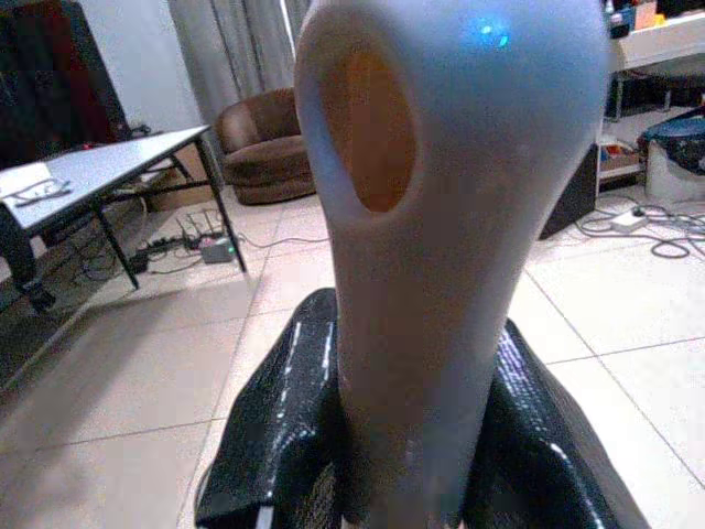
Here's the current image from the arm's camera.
am i right that point (650, 388) is further from camera than point (480, 467)
True or false?
true
Work out how far point (329, 216) is from the camera's viewpoint.
6.1cm
depth from camera for point (685, 233)
145.6cm
What's the z-distance of point (685, 250) from the camera?
137.3cm
